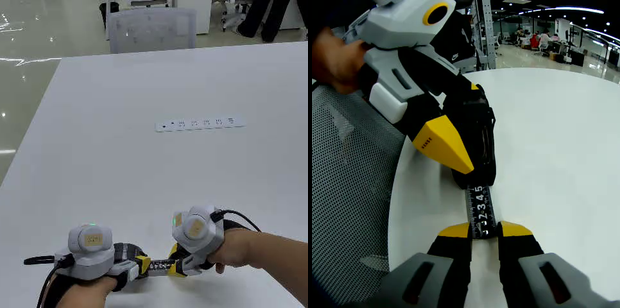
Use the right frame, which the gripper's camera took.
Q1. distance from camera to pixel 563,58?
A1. 100.0 inches

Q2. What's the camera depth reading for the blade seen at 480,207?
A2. 4.6 inches

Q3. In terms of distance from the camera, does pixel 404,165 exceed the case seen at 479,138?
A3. yes

